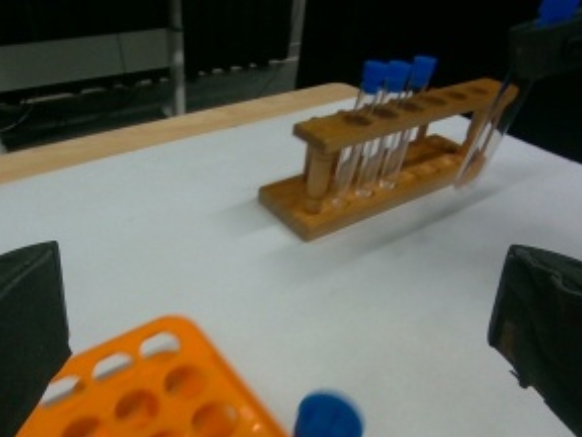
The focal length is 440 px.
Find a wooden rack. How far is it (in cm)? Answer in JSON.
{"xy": [298, 197], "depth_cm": 37.0}
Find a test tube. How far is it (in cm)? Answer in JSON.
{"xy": [370, 73], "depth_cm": 30.4}
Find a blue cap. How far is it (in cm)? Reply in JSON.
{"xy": [330, 429], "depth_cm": 10.6}
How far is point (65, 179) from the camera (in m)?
0.404
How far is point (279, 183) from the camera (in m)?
0.387
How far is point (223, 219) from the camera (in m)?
0.365
